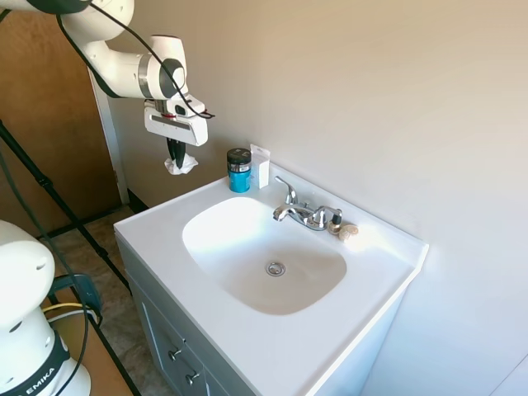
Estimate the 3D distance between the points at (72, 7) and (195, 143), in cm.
50.7
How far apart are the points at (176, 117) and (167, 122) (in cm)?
5.6
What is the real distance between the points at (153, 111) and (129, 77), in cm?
18.6
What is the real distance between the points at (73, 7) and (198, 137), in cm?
50.0
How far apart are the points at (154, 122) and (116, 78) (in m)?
0.20
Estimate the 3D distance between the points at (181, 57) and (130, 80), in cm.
14.8
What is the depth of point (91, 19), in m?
0.48
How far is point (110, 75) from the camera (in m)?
0.69
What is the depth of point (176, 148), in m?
0.90
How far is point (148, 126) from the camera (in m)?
0.91
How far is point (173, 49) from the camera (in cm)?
74.5
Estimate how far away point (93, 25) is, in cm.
49.3
